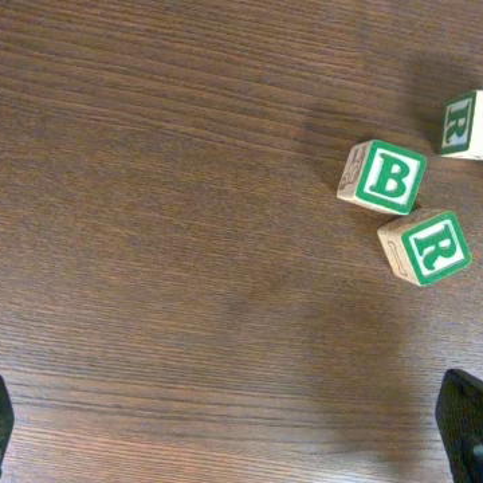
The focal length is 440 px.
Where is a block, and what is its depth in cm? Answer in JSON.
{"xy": [383, 173], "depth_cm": 21.2}
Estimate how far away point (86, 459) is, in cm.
25.3
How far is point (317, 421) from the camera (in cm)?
25.6
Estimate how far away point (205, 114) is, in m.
0.236
